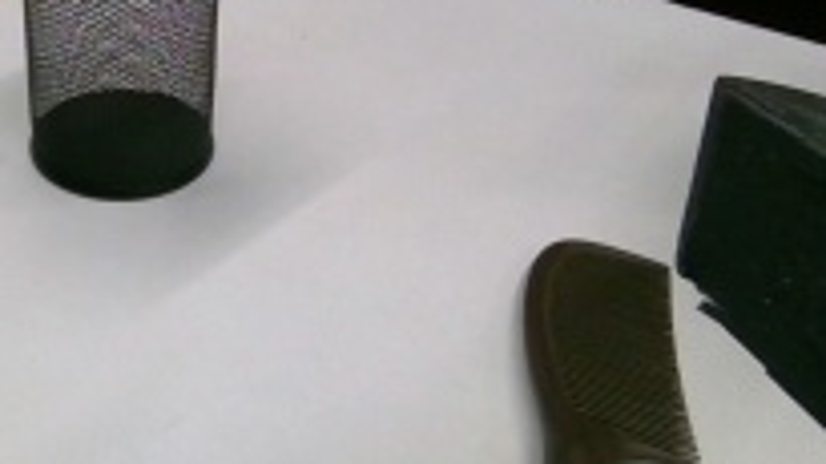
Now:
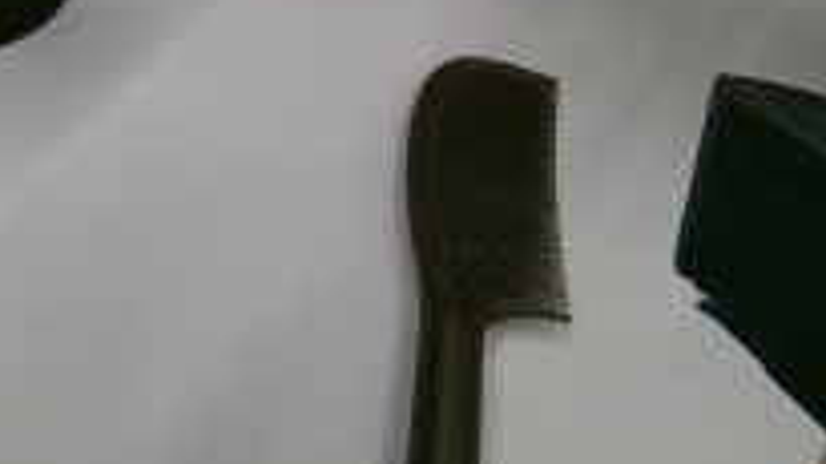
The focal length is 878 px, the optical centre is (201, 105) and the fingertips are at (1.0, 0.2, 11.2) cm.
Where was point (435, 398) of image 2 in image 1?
out of view
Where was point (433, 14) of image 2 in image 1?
[546, 204]
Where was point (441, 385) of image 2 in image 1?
out of view
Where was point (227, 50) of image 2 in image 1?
[353, 218]
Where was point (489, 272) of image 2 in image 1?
[613, 417]
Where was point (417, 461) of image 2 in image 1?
out of view
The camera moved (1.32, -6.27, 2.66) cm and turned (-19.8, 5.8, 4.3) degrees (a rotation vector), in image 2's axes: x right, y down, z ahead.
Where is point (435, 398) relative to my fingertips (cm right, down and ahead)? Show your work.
In image 1: out of view, so can't triangulate
Estimated depth ~ 24.0 cm
Right of the camera = (x - centre x) * depth / focal length = (435 - 201) * 24.0 / 878 = 6.4 cm
Down from the camera = (y - centre y) * depth / focal length = (398 - 105) * 24.0 / 878 = 8.0 cm
From the fingertips = (right, down, depth) - fingertips = (6.4, 8.0, 24.0) - (1.0, 0.2, 11.2) = (5.4, 7.8, 12.8) cm
Would the fingertips close on that exact spot? no
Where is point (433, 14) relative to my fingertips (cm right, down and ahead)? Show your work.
In image 1: (546, 204)
Lens distortion: small
Without the rotation = (546, 204) rotated by (19.8, -5.8, -4.3) degrees = (449, -125)
Shift in y = -125 - 14 = -139 px
Pixels from centre = -125 - 105 = -230 px
Depth = (focal length * move down - pixels from centre * move ahead) / shift = (878 * (-6.27) - (-230) * 2.66) / (-139) = (-5505.06 - (-611.8)) / (-139) = -4893.26 / (-139) = 35.2 cm
Right of the camera = (x - centre x) * depth / focal length = (433 - 201) * 35.2 / 878 = 9.3 cm
Down from the camera = (y - centre y) * depth / focal length = (14 - 105) * 35.2 / 878 = -3.6 cm
From the fingertips = (right, down, depth) - fingertips = (9.3, -3.6, 35.2) - (1.0, 0.2, 11.2) = (8.3, -3.8, 24.0) cm
Would the fingertips close on that exact spot? no
